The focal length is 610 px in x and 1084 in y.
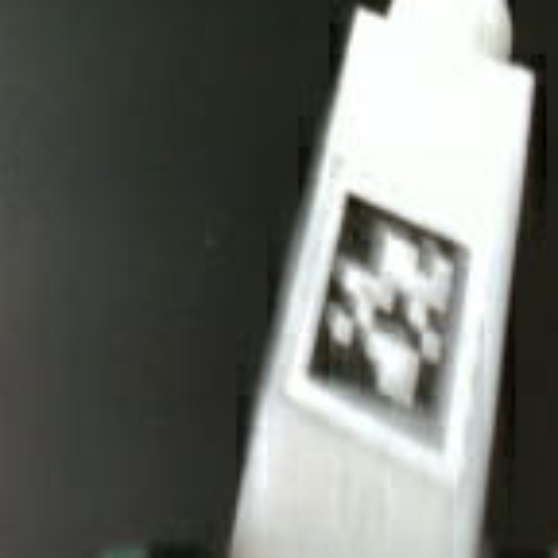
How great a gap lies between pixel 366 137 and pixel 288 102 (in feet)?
0.18

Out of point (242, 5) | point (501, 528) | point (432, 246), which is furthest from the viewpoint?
point (242, 5)

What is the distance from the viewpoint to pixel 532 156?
130 mm

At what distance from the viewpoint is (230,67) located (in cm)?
14.4

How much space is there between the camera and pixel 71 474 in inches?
4.54

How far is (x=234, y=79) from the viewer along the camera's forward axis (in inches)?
5.61

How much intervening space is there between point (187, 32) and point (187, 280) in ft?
0.13

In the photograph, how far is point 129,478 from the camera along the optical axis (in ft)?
0.38

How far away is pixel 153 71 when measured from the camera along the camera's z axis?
14.5 centimetres

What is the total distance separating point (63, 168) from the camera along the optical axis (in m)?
0.14

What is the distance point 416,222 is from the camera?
0.08m

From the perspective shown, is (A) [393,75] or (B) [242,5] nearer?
(A) [393,75]

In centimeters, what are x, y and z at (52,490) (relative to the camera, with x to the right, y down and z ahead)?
(-4.1, 2.2, 11.5)

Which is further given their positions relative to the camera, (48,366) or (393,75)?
(48,366)

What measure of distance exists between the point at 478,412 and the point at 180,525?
55 mm

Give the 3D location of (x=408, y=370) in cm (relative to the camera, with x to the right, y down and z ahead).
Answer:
(1.8, 0.7, 8.2)

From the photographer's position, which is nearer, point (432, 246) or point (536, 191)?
point (432, 246)

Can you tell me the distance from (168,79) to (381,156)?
0.07 m

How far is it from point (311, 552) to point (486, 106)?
4.3cm

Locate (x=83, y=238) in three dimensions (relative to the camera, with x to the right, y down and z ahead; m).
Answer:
(-0.041, -0.005, 0.132)

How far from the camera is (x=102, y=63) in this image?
14.7 cm

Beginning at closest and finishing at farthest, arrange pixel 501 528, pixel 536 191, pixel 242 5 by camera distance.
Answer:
pixel 501 528 < pixel 536 191 < pixel 242 5

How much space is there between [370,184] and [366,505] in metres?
0.03
